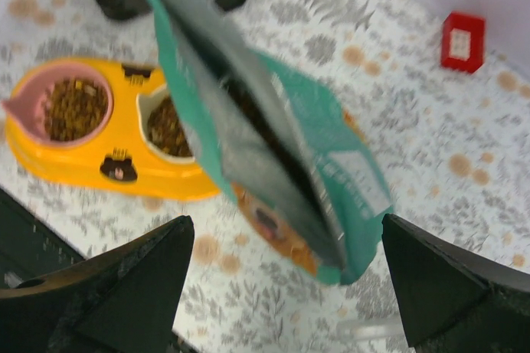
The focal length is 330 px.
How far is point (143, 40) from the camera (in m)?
0.55
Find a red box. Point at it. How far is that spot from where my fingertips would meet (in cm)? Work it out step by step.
Where the fingertips would meet: pixel (287, 220), depth ≈ 14.9 cm
Red box: pixel (462, 37), depth ≈ 61.4 cm
Forward = object depth − fingertip depth = 61.4 − 14.9 = 46.5 cm
Right of the fingertips ≈ 32.7 cm
Down from the fingertips ≈ -28.4 cm
Distance = √(forward² + right² + down²) = √(46.5² + 32.7² + (-28.4)²) = 63.5 cm
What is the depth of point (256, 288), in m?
0.47
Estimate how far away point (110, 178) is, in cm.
46.9
